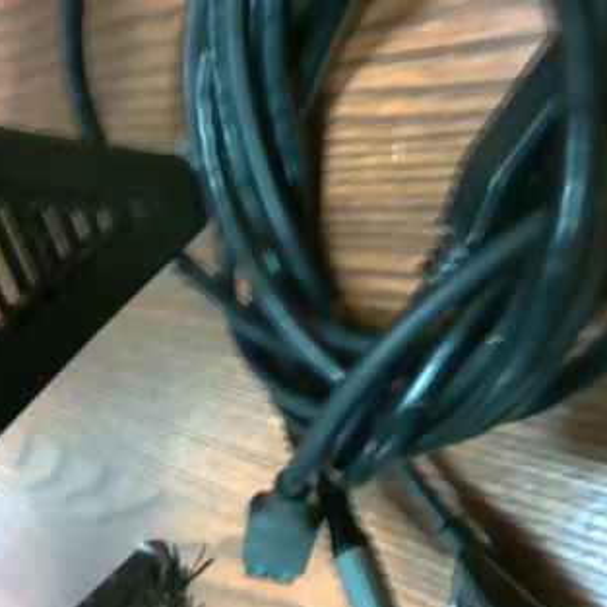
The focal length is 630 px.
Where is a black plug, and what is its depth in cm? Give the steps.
Pixel: (284, 516)
Edges: (247, 530), (313, 544)
Span in pixels = √((313 - 247)² + (544 - 530)²) = 67 px
True span ≈ 1.4 cm
Distance from the camera = focal length × true span / span in pixels = 630 × 1.4 / 67 = 13.2 cm
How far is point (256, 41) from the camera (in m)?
0.115
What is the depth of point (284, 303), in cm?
12.2
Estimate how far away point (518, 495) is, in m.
0.119
